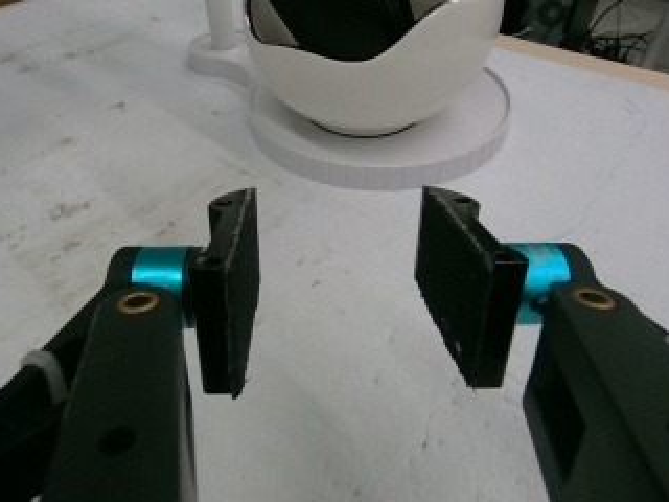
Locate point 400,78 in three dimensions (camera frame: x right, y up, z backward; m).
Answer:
(0.030, 0.079, -0.210)

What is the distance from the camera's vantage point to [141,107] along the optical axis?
0.32 metres

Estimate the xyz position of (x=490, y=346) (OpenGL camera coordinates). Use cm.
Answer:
(2.9, -1.8, -8.8)

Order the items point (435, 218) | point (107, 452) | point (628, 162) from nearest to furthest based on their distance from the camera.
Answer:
point (107, 452)
point (435, 218)
point (628, 162)

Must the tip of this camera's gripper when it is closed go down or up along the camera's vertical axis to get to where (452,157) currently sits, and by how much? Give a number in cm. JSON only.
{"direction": "up", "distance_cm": 5.6}

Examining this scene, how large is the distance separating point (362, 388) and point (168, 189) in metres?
0.16

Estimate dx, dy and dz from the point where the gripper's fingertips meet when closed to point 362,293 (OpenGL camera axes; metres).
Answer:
(0.011, -0.012, -0.088)

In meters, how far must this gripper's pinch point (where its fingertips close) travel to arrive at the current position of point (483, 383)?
0.04

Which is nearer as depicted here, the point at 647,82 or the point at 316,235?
the point at 316,235

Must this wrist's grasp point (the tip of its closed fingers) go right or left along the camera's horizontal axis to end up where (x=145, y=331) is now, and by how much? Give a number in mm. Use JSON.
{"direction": "left", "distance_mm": 29}

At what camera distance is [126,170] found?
0.26m

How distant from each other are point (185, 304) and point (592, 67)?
1.322 feet

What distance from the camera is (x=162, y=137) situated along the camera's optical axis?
289mm

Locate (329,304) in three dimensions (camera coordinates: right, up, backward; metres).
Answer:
(-0.003, -0.023, -0.197)

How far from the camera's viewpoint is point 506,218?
0.764 ft

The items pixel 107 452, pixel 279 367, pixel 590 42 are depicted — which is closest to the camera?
pixel 107 452

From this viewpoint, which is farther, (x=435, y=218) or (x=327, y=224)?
(x=327, y=224)

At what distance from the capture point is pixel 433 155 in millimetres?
249

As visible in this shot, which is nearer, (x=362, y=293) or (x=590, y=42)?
(x=362, y=293)

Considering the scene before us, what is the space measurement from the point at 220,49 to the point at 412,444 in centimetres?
31.8

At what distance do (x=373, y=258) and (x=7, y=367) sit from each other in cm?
16.1

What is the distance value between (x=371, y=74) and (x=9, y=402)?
7.40 inches

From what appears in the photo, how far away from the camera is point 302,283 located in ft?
0.67

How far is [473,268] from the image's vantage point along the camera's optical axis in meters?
0.09

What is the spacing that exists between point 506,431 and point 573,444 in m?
0.10

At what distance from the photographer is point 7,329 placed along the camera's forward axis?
0.609 feet

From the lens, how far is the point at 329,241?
22.2 centimetres
